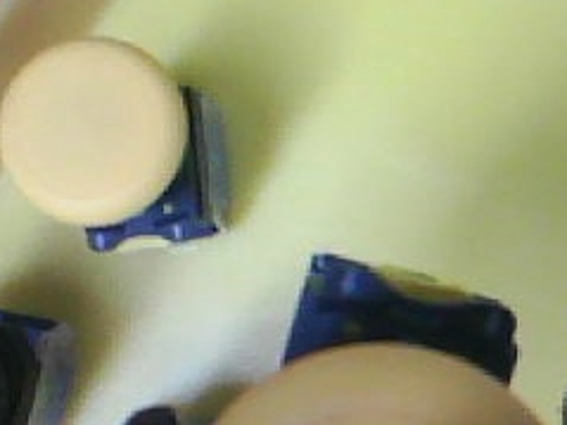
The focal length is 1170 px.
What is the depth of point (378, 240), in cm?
30.6
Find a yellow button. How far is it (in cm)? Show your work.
Position in the image: (93, 110)
Opposite edges: (27, 64), (158, 195)
Span in pixels = √((158 − 27)² + (195 − 64)²) = 185 px
Actual span ≈ 3.9 cm
Depth = focal length × actual span / span in pixels = 1170 × 3.9 / 185 = 24.7 cm
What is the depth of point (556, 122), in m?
0.31
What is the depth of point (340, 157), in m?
0.31
